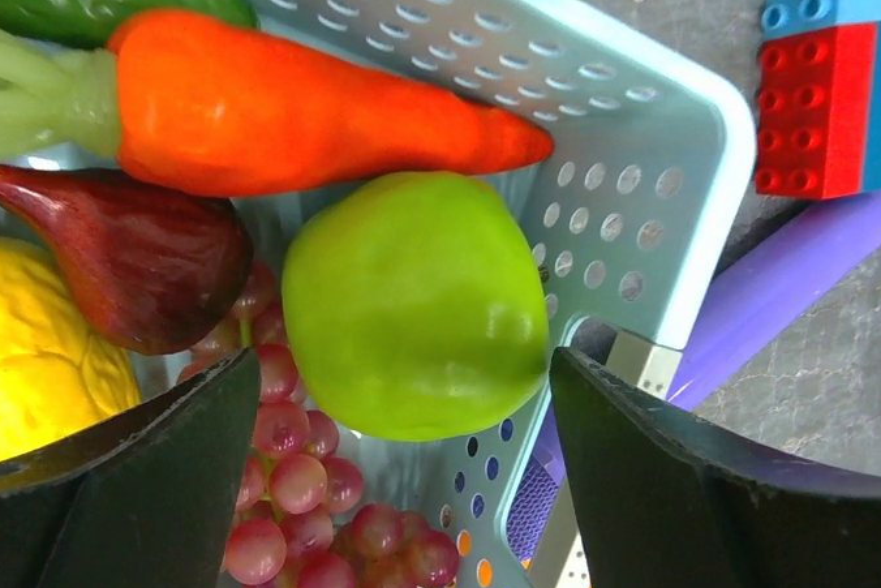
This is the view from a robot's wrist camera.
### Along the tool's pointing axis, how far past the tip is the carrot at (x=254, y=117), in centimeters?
2.9cm along the approach axis.

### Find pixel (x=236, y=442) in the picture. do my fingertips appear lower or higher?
In the picture, the fingertips appear higher than pixel (x=236, y=442).

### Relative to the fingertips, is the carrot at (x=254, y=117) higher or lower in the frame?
The carrot at (x=254, y=117) is higher in the frame.

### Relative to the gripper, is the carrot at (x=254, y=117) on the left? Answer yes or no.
yes

